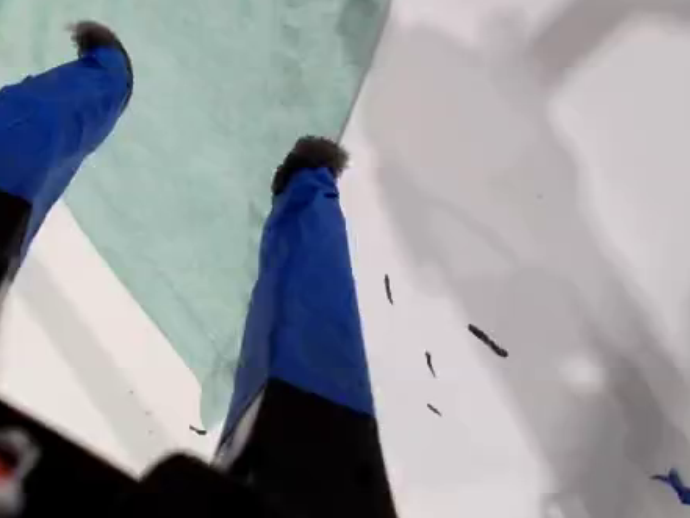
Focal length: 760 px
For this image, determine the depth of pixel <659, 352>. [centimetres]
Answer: It's 25.5 cm away.
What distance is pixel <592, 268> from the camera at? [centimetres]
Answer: Maybe 25.9 cm.
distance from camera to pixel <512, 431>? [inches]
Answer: Its depth is about 11.4 in.
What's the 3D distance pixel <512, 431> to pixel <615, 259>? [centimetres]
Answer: I get 7.5 cm.
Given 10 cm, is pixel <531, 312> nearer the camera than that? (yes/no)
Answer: No
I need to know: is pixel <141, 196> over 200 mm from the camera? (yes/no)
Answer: Yes
